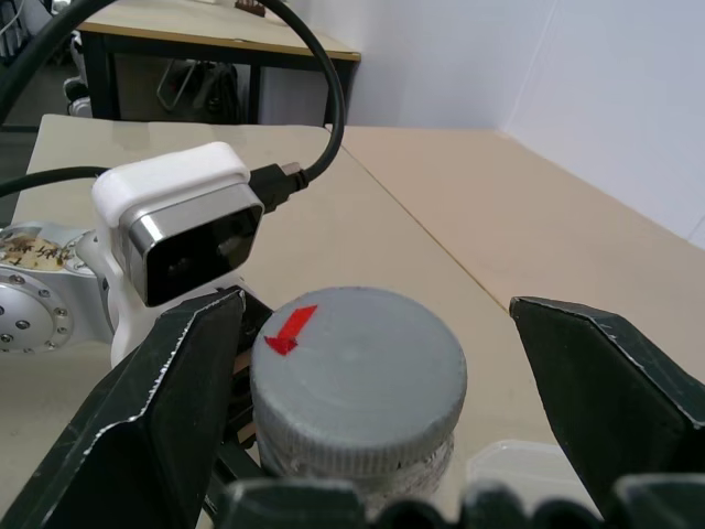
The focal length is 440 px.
The true width of the grey lid is 4.3cm.
From the lens, the grey lid is about 8.0cm away.
